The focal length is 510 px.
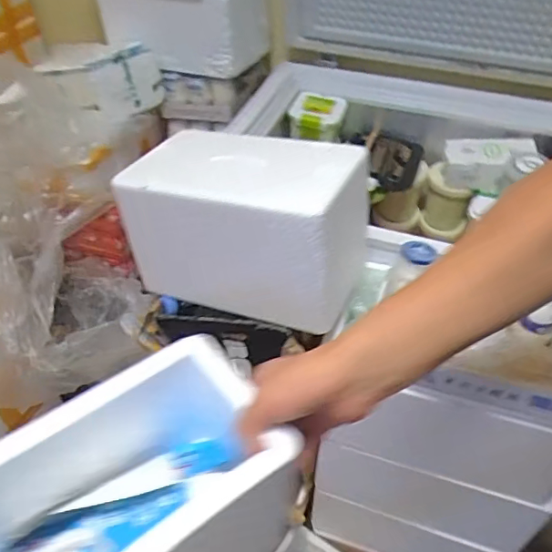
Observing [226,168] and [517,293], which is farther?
[226,168]

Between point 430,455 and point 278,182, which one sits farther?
point 430,455

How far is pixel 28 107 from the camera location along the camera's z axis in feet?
3.094

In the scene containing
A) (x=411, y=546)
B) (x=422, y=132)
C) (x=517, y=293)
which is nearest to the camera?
(x=517, y=293)

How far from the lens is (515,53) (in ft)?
3.507

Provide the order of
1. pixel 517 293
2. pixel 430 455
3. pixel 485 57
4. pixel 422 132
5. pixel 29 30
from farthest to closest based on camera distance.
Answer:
1. pixel 29 30
2. pixel 422 132
3. pixel 485 57
4. pixel 430 455
5. pixel 517 293

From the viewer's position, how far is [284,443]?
381 millimetres

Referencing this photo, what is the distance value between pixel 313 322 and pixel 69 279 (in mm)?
762

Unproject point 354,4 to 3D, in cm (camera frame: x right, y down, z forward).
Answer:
(17.2, -59.4, 111.1)

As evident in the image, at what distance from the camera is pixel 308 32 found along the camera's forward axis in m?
1.187

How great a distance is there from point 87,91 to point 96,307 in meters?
0.456

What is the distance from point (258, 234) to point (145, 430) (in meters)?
0.239

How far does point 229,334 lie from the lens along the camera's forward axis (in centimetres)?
70.6

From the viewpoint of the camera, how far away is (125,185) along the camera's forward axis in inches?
24.76

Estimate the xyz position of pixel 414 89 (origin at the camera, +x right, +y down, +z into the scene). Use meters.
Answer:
(0.312, -0.419, 1.143)

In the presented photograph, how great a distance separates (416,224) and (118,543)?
1039 millimetres

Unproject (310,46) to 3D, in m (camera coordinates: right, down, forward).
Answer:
(0.082, -0.555, 1.226)

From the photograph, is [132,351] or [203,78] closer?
[132,351]

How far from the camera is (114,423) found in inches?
16.86

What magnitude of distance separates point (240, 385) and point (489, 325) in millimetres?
204

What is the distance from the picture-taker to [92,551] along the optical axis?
381 mm

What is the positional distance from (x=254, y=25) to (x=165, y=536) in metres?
1.084

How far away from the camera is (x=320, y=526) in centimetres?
99.4
